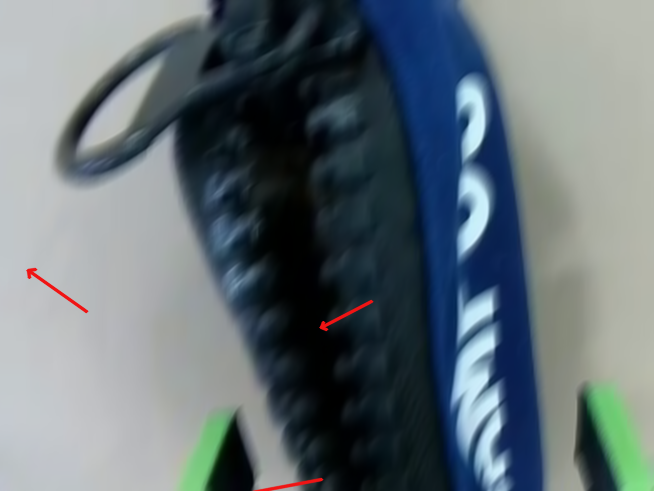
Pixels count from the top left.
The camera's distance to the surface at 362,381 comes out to 97 mm.
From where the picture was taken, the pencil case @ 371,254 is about 94 mm away.
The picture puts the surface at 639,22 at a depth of 163 mm.
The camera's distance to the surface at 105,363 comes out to 223 mm.
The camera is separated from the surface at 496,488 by 184 mm.
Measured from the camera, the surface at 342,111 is 93 mm away.
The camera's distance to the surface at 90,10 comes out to 185 mm.
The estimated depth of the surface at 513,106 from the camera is 176 mm.
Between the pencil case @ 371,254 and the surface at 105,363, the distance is 165 mm.
